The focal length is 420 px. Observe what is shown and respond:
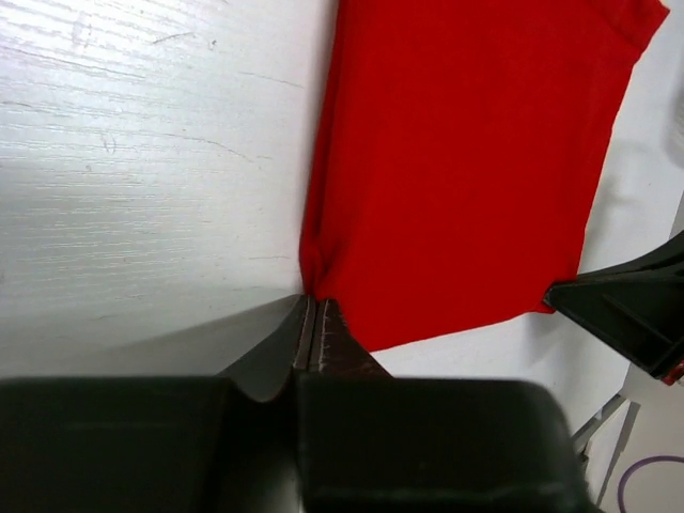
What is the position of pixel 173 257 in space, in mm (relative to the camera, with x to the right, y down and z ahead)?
(-43, -1, 113)

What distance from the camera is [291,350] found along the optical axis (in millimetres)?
95

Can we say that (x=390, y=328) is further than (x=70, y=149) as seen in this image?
Yes

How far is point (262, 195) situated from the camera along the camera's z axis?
0.13 m

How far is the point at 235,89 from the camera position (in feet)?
0.37

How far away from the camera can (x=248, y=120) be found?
118 mm

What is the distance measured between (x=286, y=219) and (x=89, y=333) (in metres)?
0.06

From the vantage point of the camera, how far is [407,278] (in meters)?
0.18

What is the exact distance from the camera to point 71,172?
9.3 centimetres

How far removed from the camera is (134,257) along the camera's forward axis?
0.350 ft

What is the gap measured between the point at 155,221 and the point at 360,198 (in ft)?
0.23

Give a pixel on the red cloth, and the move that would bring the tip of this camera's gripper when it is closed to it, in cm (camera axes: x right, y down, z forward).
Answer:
(469,160), offset (6.6, -6.1, 3.8)

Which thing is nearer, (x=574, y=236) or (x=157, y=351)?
(x=157, y=351)

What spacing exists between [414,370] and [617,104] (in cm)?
23.4

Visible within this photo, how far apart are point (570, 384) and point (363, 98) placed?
410mm

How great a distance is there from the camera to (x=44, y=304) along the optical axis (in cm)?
9.6

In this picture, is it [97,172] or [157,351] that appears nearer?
[97,172]

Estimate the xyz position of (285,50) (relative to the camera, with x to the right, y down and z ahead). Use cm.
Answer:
(-1.4, -6.0, 12.0)
